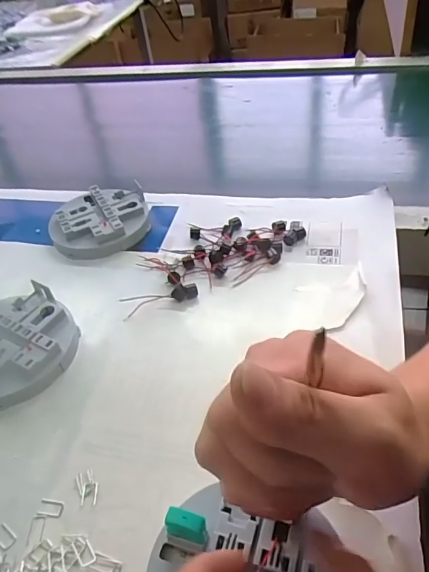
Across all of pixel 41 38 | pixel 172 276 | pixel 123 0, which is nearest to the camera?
pixel 172 276

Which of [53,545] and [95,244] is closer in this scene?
[53,545]

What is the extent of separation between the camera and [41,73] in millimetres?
888

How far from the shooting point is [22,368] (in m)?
0.332

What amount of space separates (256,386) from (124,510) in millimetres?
180

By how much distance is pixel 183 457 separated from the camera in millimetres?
296

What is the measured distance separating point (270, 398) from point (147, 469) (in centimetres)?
17.8

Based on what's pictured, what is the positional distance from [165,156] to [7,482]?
2.795 feet

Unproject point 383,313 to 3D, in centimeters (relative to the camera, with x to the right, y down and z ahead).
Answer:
(13.2, 2.1, 35.8)

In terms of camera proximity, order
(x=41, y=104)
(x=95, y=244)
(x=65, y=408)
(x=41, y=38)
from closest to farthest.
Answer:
(x=65, y=408) < (x=95, y=244) < (x=41, y=104) < (x=41, y=38)

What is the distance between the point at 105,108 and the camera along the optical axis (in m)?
0.912

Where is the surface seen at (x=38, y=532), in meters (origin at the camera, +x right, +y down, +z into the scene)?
(-0.104, 0.146, 0.270)

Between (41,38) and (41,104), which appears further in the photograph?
(41,38)

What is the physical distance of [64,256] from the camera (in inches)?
17.81

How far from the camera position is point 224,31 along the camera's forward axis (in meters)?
2.251

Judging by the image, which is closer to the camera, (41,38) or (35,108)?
(35,108)

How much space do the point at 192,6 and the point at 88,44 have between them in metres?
1.435

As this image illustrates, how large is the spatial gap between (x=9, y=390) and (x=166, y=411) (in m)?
0.114

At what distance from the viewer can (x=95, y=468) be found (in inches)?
11.63

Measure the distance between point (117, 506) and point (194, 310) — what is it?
164mm

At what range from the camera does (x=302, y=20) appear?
6.993ft

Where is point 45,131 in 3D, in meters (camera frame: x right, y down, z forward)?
(-0.375, -0.342, 1.013)

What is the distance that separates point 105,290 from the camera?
413 millimetres
